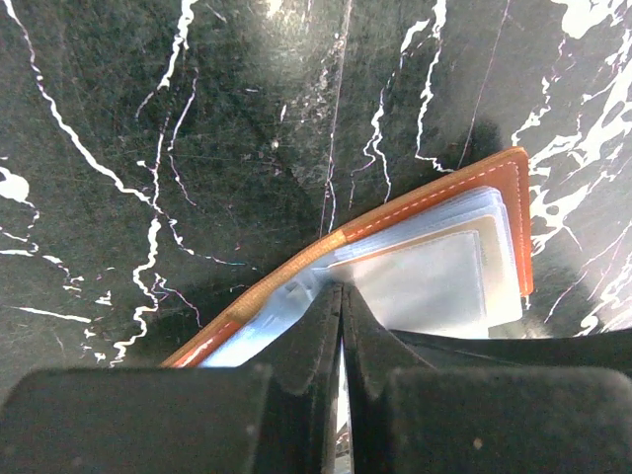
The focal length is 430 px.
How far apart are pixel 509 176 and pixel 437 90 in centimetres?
3.8

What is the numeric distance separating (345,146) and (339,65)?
22 millimetres

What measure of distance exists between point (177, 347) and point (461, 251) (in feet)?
0.332

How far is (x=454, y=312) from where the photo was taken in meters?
0.163

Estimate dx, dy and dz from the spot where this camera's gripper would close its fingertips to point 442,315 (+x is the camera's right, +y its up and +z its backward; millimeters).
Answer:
(42, -12, -15)

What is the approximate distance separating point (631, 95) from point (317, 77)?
0.104 meters

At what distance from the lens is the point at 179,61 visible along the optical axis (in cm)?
8.0

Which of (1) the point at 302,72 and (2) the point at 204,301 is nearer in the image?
(1) the point at 302,72

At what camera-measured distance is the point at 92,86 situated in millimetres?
79

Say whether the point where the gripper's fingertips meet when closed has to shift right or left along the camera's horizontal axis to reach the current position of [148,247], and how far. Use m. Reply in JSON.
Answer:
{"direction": "left", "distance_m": 0.051}

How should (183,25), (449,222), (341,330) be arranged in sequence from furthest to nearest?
1. (449,222)
2. (341,330)
3. (183,25)

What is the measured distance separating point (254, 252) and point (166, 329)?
0.136 feet

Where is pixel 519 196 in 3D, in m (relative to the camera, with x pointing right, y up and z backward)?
(0.065, 0.013, -0.132)

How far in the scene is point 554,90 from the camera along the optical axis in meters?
0.114

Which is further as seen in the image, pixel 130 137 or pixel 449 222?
pixel 449 222

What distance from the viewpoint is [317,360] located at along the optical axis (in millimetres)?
81

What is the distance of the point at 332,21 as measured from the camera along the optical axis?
0.083m

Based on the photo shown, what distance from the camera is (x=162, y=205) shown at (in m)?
0.103

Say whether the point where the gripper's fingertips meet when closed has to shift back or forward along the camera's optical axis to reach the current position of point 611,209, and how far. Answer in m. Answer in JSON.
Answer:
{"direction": "forward", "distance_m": 0.027}

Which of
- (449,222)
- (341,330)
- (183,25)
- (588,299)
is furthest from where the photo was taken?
(588,299)

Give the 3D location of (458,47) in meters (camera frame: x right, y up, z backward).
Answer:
(0.033, 0.043, -0.095)

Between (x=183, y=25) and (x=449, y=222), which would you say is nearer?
(x=183, y=25)

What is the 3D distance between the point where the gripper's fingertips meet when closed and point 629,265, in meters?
0.191

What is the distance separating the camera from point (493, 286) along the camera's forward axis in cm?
15.3

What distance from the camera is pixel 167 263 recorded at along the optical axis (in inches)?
4.64

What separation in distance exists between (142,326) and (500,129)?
0.400 ft

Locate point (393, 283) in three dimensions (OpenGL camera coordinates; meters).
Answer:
(0.027, -0.016, -0.146)
